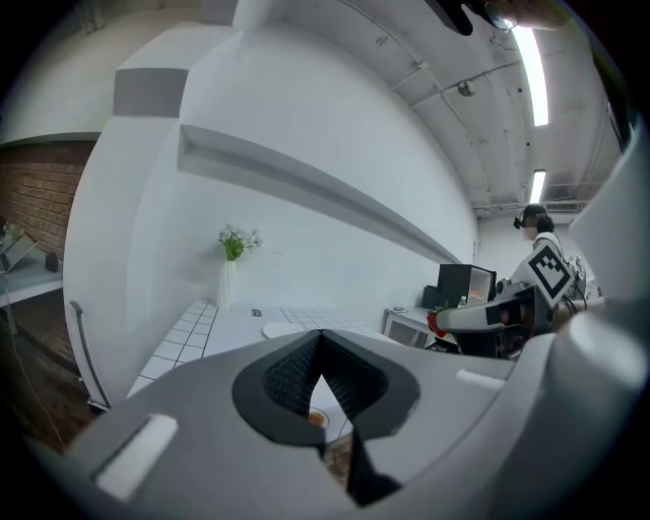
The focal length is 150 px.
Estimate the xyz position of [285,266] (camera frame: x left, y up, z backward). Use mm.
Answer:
(191, -46, -770)

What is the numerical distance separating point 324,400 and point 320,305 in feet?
2.115

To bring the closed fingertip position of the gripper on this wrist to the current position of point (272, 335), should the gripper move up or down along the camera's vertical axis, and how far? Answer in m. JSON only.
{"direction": "down", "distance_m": 0.193}

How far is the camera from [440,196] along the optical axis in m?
1.504

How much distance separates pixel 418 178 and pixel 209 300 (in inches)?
71.21

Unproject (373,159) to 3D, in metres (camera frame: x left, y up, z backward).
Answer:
(-0.324, 0.635, -0.871)

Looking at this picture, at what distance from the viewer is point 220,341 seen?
333mm

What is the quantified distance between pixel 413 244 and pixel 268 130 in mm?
1469

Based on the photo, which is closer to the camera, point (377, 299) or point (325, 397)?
point (325, 397)

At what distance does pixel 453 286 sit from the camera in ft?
3.401

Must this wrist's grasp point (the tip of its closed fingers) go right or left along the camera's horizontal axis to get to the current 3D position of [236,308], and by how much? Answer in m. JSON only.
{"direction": "left", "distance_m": 0.387}

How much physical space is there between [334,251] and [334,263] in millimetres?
73

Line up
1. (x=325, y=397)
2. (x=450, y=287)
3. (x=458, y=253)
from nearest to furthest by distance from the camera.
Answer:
(x=325, y=397)
(x=450, y=287)
(x=458, y=253)

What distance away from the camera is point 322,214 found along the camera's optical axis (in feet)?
2.818

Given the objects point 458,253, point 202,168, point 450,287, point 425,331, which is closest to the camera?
point 202,168

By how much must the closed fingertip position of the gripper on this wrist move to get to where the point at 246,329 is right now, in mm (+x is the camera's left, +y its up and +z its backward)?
(261, -184, -337)

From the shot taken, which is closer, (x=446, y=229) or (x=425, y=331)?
(x=425, y=331)

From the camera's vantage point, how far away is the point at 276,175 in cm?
71.7

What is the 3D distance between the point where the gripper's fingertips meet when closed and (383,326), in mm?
1309

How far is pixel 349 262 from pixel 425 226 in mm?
852

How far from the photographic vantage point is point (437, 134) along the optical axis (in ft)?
5.200

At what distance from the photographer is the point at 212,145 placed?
52.1cm

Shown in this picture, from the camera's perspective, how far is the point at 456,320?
139 mm

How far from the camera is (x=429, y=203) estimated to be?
1.304 m

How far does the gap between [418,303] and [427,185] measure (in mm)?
1259

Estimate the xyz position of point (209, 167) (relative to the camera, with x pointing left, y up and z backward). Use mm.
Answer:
(527, 422, -555)

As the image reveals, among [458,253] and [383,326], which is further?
[458,253]
